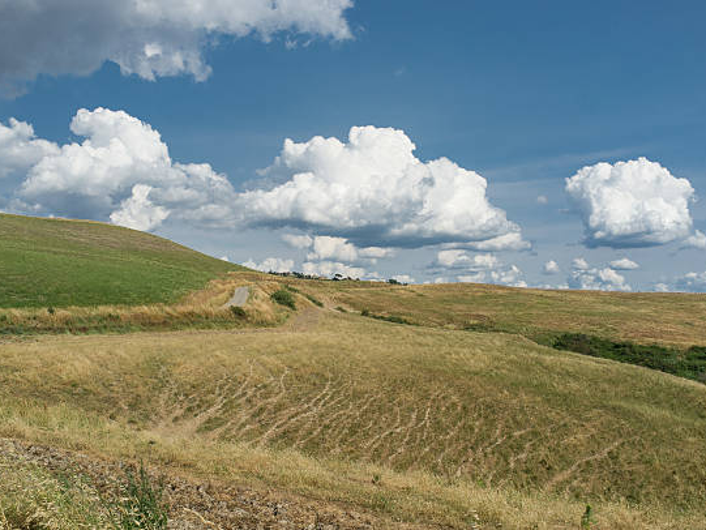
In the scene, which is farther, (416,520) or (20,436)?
(20,436)

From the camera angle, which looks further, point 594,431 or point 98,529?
point 594,431

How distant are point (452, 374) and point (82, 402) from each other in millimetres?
18939

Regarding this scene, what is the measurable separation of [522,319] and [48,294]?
66451mm

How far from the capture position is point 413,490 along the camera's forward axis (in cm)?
1033

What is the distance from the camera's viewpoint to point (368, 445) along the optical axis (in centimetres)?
1697

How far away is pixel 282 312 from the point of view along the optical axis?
5051cm

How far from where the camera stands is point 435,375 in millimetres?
25333

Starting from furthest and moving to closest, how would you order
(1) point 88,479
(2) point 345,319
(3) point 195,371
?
(2) point 345,319 > (3) point 195,371 > (1) point 88,479

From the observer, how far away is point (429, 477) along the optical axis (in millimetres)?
12526

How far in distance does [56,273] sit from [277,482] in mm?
49378

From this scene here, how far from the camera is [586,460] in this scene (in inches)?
678

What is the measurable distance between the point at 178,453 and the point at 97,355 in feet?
49.3

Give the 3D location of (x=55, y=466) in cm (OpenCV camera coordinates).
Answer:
(-599, 407, 852)

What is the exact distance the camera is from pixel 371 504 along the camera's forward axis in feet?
28.9

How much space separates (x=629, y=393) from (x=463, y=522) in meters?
21.4

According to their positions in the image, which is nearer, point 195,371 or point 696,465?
point 696,465

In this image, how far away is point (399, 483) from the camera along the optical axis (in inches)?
426

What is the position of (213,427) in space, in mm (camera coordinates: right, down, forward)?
(-5695, 6627, 17395)

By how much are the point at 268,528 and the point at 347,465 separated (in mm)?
6371

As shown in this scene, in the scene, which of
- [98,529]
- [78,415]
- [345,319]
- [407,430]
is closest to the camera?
[98,529]

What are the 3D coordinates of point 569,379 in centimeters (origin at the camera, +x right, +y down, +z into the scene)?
(1294, 686, 2618)

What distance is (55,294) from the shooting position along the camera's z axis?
1502 inches
